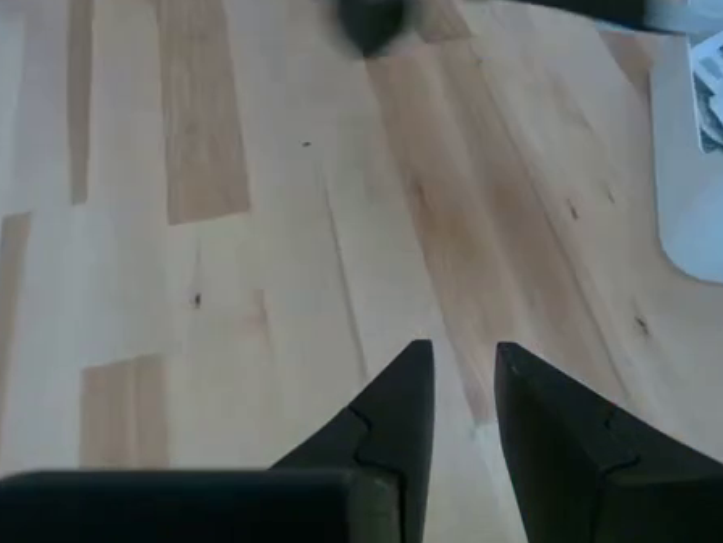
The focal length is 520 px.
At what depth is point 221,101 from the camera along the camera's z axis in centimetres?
35.0

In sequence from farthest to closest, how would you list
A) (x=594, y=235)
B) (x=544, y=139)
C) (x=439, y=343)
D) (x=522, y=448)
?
(x=544, y=139) → (x=594, y=235) → (x=439, y=343) → (x=522, y=448)

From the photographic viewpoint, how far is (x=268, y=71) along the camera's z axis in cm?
36.2

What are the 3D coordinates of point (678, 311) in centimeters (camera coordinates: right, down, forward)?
(17.0, 2.1, 26.3)

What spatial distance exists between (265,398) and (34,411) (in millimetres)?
105

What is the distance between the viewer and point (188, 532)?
3.8cm

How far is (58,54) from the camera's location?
37.6 cm

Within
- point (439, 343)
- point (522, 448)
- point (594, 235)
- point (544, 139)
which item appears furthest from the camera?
point (544, 139)

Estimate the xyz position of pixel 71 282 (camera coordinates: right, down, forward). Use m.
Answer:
(-0.150, 0.005, 0.291)

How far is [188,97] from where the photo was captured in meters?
0.35

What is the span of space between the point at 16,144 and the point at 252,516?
373 mm

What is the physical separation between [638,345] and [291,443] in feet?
0.59

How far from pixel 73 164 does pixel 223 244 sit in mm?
111

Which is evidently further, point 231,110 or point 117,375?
point 231,110

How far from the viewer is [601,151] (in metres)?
0.32

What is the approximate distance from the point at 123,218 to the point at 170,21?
168mm

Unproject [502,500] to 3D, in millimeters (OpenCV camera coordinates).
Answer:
(63, 101, 226)

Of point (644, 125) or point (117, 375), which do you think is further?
point (644, 125)

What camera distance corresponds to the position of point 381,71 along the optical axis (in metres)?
0.36

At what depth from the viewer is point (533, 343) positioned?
0.854 feet

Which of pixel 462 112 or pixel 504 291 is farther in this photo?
pixel 462 112

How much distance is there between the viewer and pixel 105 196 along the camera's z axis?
31.7 cm

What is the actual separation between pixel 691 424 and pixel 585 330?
66mm
